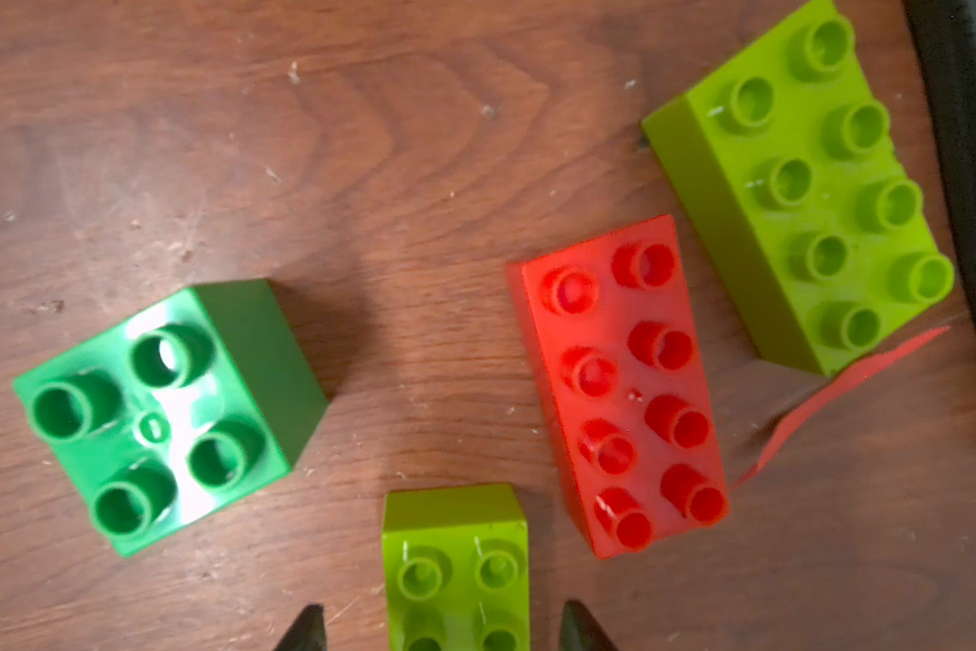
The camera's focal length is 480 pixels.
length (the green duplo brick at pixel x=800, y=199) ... 58 millimeters
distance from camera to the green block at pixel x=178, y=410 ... 71 millimeters
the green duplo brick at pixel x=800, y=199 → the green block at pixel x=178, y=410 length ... 112 millimeters
